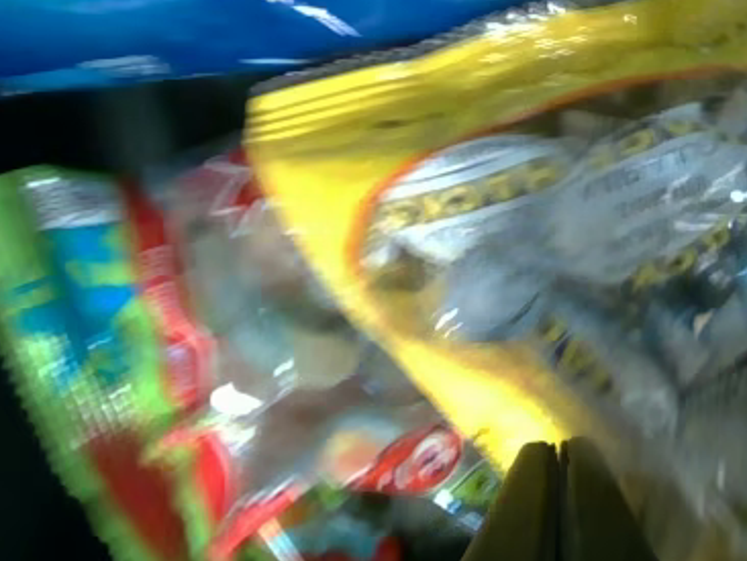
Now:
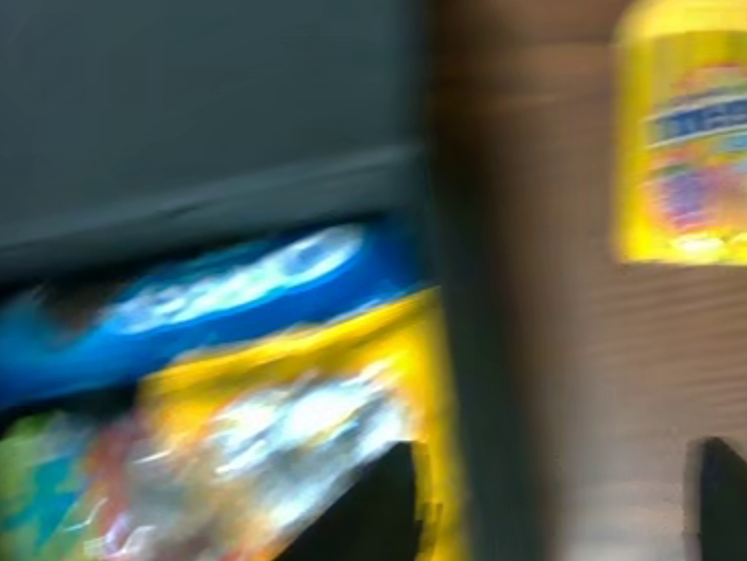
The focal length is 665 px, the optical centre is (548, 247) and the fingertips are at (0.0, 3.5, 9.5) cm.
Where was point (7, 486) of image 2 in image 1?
[5, 257]
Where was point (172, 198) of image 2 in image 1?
out of view
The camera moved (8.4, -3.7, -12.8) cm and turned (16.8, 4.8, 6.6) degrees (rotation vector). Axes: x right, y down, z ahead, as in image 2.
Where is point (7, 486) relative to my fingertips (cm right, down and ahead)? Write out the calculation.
In image 1: (5, 257)
Lens distortion: small
Corrected for the turn = (5, 257) rotated by (-16.8, -4.8, -6.6) degrees = (-119, 545)
Parallax in x = -119 - 7 = -126 px
Pixels from centre = -119 - 548 = -667 px
Depth = (focal length * move right - pixels from centre * move ahead) / parallax = (665 * 8.4 - (-667) * (-12.8)) / (-126) = (5586 - 8537.6) / (-126) = -2951.6 / (-126) = 23.4 cm
Right of the camera ~ -19.3 cm
Down from the camera ~ 8.5 cm
From the fingertips = (right, down, depth) - fingertips = (-19.3, 8.5, 23.4) - (0.0, 3.5, 9.5) = (-19.3, 5.0, 13.9) cm
Between the fingers? no
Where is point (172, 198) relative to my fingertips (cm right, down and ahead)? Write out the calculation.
In image 1: out of view, so can't triangulate
Depth ~ 20.1 cm
Right of the camera = (x - centre x) * depth / focal length = (172 - 548) * 20.1 / 665 = -11.4 cm
Down from the camera = (y - centre y) * depth / focal length = (198 - 247) * 20.1 / 665 = -1.5 cm
From the fingertips = (right, down, depth) - fingertips = (-11.4, -1.5, 20.1) - (0.0, 3.5, 9.5) = (-11.4, -5.0, 10.6) cm
Between the fingers? no
